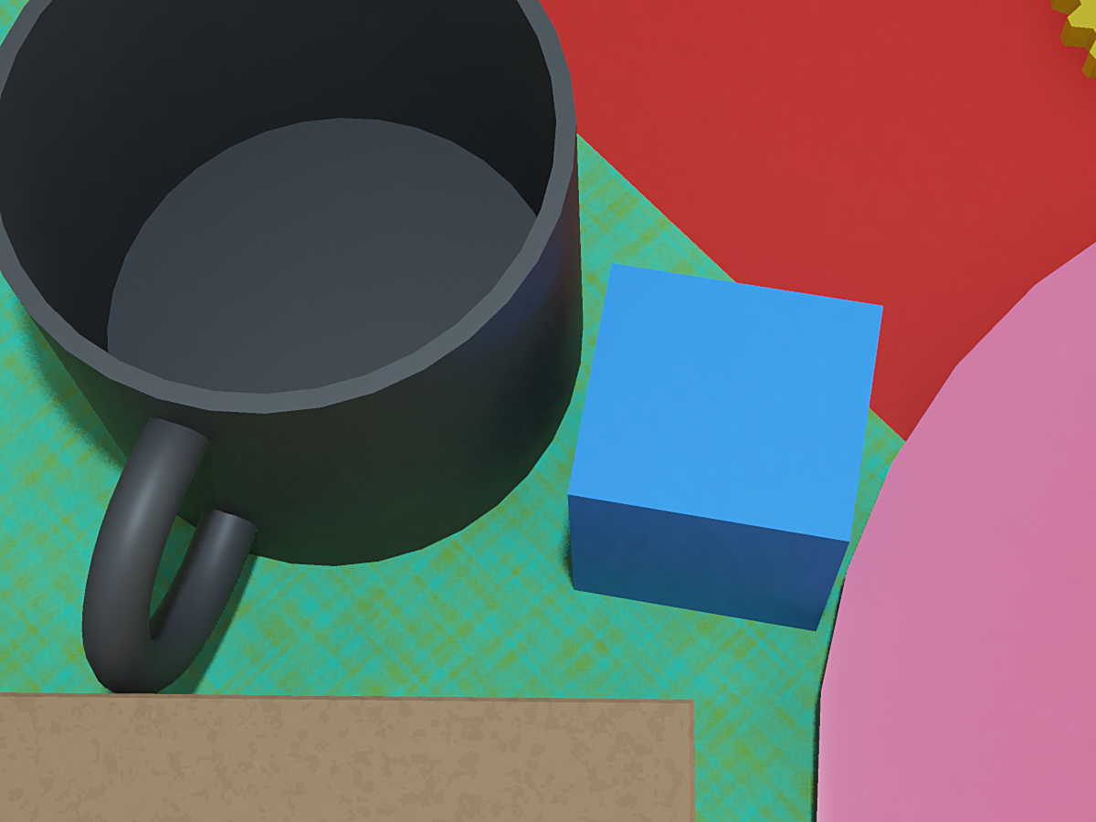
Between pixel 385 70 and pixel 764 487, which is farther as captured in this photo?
pixel 385 70

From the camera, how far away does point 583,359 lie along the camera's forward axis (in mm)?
381

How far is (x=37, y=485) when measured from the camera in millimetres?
375

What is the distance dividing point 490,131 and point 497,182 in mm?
16

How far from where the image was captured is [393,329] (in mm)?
380

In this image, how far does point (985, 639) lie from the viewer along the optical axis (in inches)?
13.71

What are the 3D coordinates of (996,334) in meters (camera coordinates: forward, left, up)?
(0.362, -0.079, 0.013)

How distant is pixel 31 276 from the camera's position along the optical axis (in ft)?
1.032

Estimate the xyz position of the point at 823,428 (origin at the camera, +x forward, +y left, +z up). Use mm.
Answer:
(317, -42, -3)

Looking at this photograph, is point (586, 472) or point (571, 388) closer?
point (586, 472)

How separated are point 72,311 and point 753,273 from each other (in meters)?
0.125

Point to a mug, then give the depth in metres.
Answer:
[288, 272], 0.384 metres

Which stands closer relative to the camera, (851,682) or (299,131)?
(851,682)

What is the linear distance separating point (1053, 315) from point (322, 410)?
0.140 meters

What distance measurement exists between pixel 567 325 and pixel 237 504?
6.2cm

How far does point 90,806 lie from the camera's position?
301 millimetres

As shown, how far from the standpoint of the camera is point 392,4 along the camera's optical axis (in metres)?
0.352

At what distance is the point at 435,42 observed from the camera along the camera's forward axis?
0.359 m
